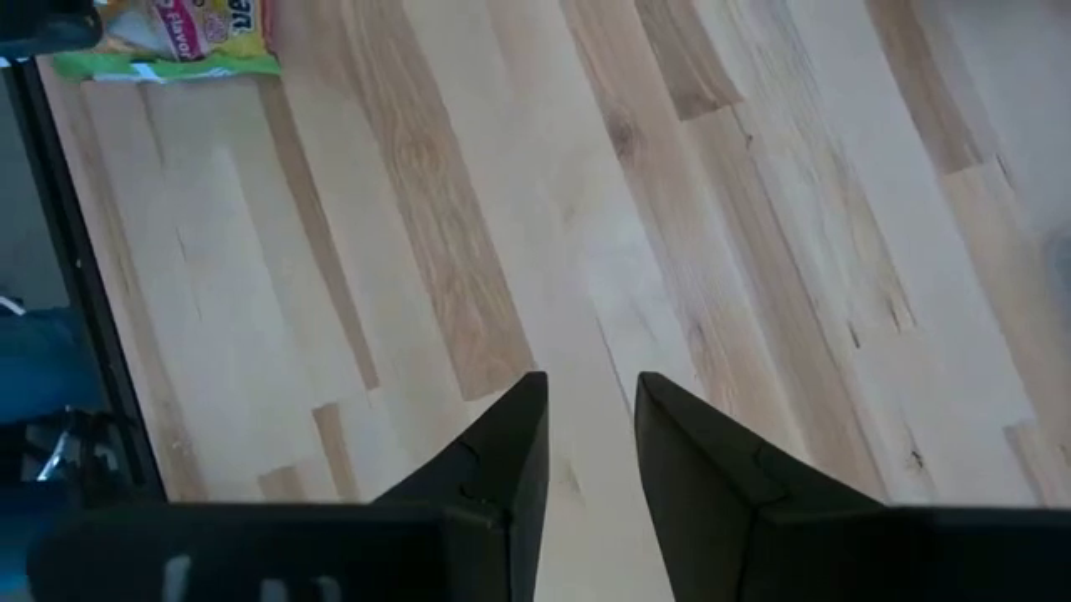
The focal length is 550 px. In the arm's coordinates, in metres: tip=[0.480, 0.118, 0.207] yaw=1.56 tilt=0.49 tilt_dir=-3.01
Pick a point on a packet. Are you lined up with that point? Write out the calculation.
Packet: at (173, 40)
Going straight down, the gripper lands at: (590, 381)
Gap right in the picture ≈ -0.226 m
Gap up in the picture ≈ 0.184 m
Picture right, in the arm's axes = (cos(yaw), sin(yaw)) = (cos(1.56), sin(1.56)) = (0.011, 1.000)
Picture up, in the arm's axes = (-sin(yaw), cos(yaw)) = (-1.000, 0.011)
Move = gap right × picture right + gap up × picture up = -0.226 × (0.011, 1.000) + 0.184 × (-1.000, 0.011) = (-0.186, -0.224) m
New position = tip + move = (0.480, 0.118) + (-0.186, -0.224) = (0.294, -0.106) m
Distance to move = √((-0.186)² + (-0.224)²) = 0.291 m
Lined up (within 0.02 m)? 0.291 ≥ 0.02, so no
